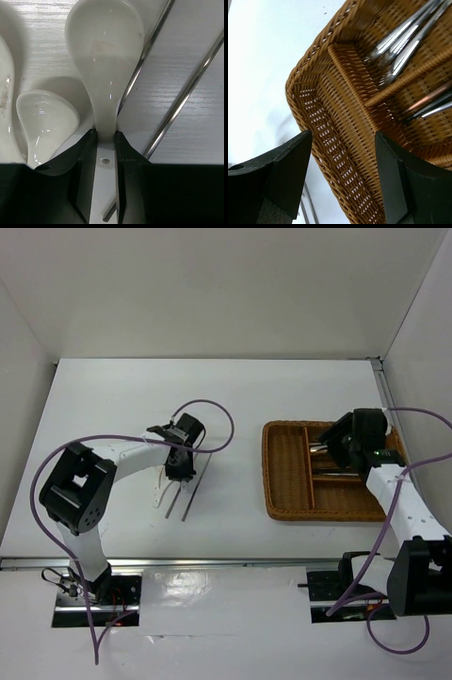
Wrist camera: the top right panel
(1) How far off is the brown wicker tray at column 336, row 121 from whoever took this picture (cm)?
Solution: 31.5
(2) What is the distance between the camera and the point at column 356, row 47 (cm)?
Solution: 25.4
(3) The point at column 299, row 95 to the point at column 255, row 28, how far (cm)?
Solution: 24.0
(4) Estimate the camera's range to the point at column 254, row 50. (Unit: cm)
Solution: 44.7
